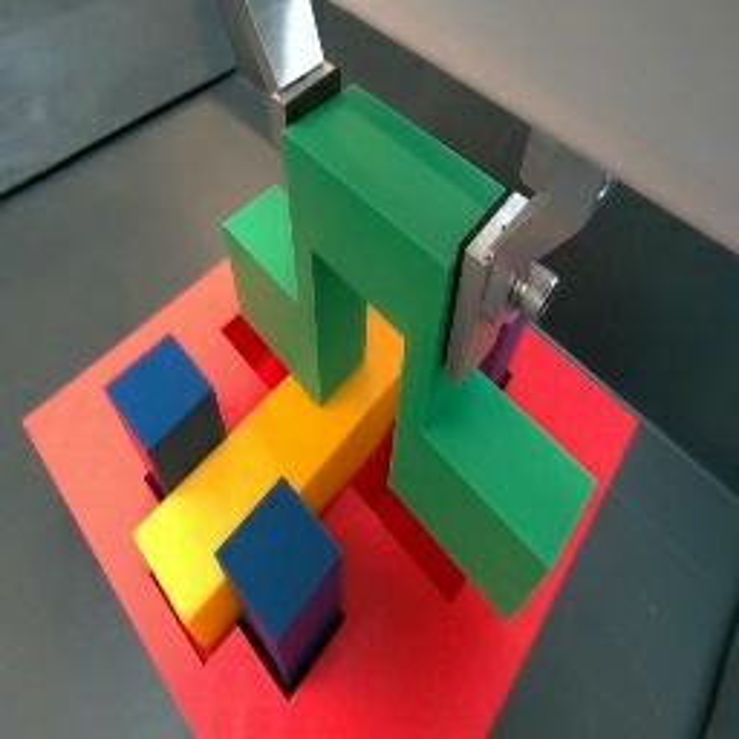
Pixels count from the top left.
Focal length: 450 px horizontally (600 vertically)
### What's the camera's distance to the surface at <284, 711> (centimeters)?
17.4 centimeters

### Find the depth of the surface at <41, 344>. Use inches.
12.1 inches

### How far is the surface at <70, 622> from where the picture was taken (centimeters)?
23.2 centimeters

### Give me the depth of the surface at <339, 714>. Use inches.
6.9 inches

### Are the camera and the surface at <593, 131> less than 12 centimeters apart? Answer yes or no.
yes

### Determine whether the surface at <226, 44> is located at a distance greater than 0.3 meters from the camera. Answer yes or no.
yes

